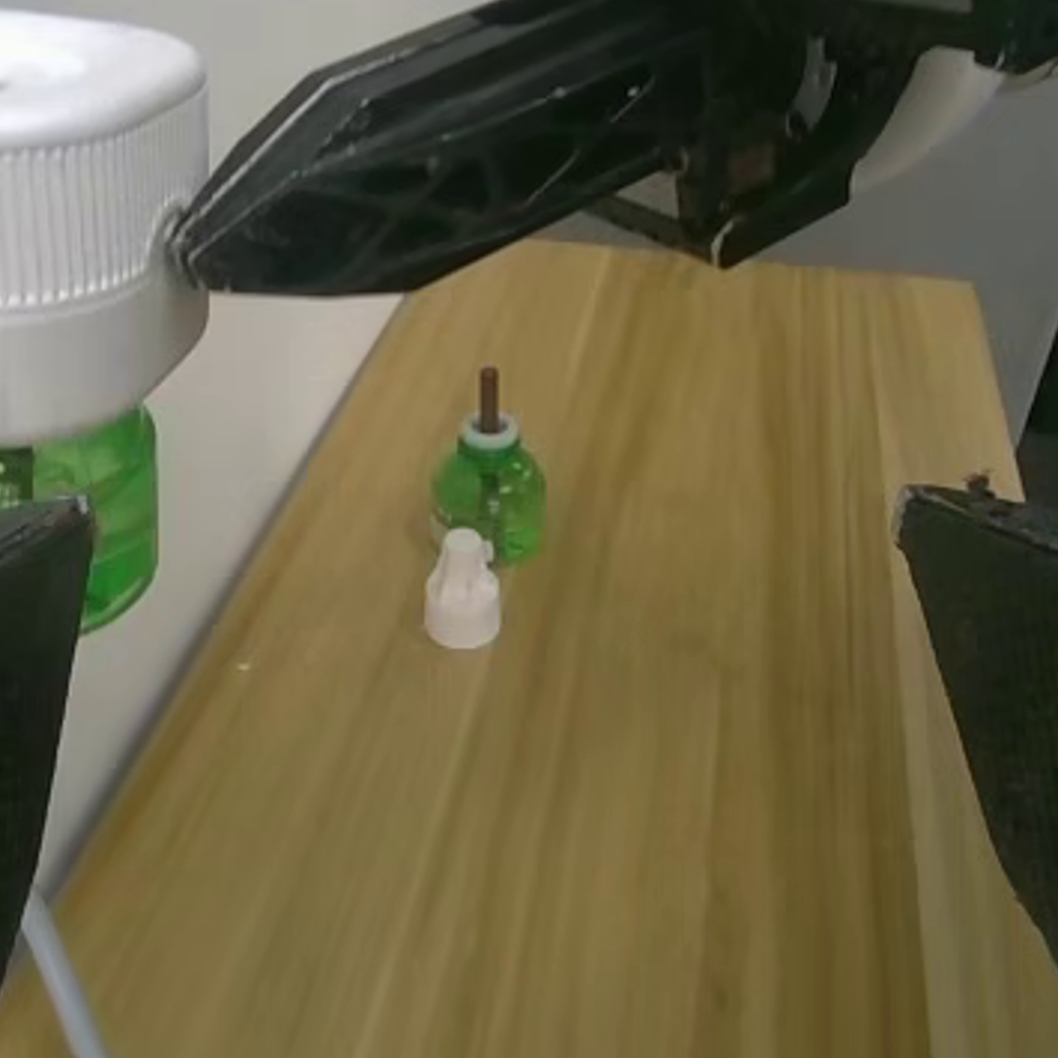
<question>Set the gripper width for the small white cap: how wide is it? No need to be exact. Spell it out.</question>
<answer>Twenty-six millimetres</answer>
<question>How big is the small white cap along its longest side? No need to be exact. Spell it out.</question>
<answer>Forty-two millimetres</answer>
<question>Now find how far the small white cap is from the green bottle. No need to be exact. Spell it out.</question>
<answer>Two hundred forty-seven millimetres</answer>
